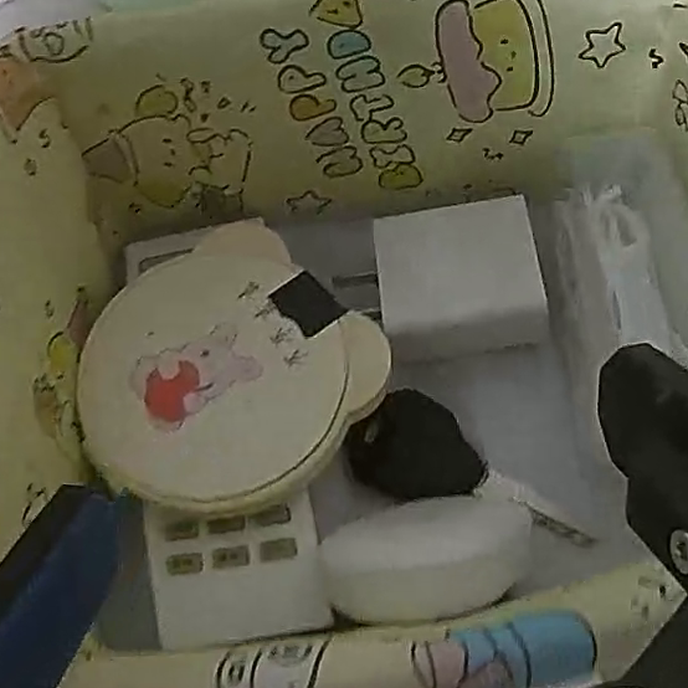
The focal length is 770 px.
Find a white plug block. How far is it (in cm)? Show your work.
Pixel: (458, 268)
Endpoints: (379, 293), (539, 267)
Size in the image = sqrt((539 - 379)^2 + (293 - 267)^2) = 162 px
Physical size: about 4.5 cm
Distance = focal length * physical size / size in the image = 770 * 4.5 / 162 = 21.4 cm
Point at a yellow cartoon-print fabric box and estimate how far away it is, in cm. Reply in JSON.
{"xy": [327, 101], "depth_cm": 19.7}
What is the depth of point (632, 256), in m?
0.201
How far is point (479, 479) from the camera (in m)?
0.205
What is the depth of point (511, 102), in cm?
20.9
